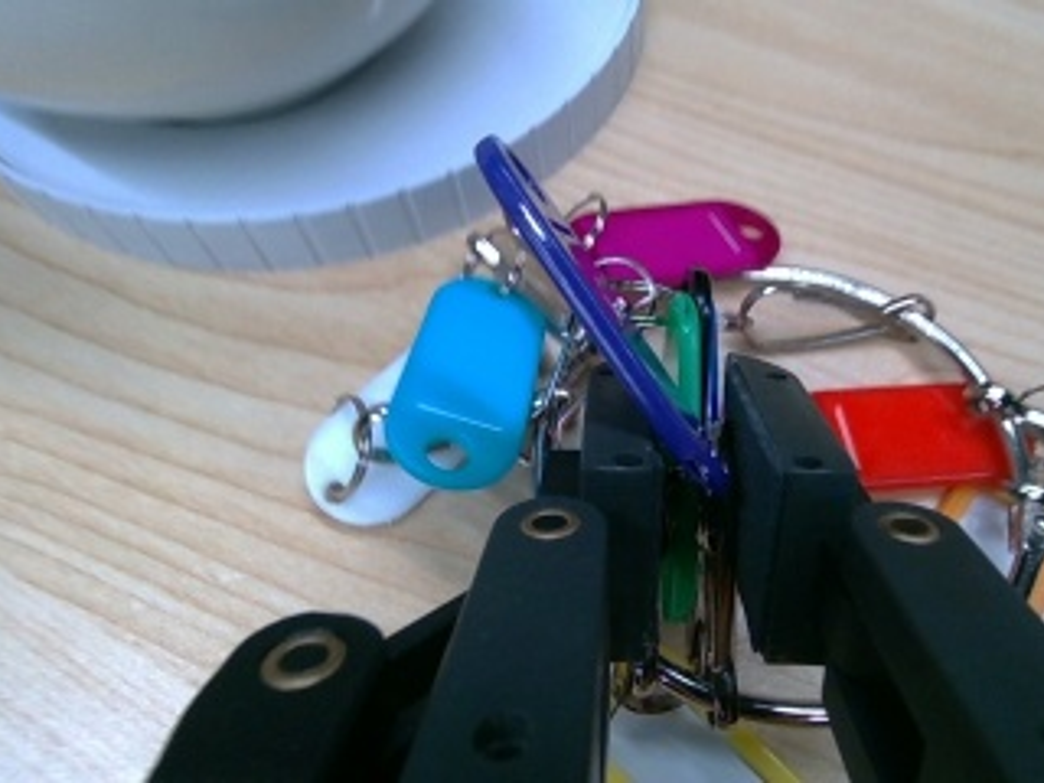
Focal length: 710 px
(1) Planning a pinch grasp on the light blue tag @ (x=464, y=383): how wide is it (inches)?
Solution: 0.8 inches
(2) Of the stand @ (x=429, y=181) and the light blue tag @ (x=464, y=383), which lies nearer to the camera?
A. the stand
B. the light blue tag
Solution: B. the light blue tag
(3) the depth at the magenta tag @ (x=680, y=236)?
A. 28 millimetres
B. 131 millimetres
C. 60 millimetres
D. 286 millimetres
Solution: B. 131 millimetres
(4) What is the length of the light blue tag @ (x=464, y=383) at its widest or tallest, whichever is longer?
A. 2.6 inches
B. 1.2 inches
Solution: B. 1.2 inches
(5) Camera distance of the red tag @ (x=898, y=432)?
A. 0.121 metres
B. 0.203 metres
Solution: A. 0.121 metres
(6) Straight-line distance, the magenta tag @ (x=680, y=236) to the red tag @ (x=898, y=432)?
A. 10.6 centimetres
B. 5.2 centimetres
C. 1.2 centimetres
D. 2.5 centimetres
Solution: B. 5.2 centimetres
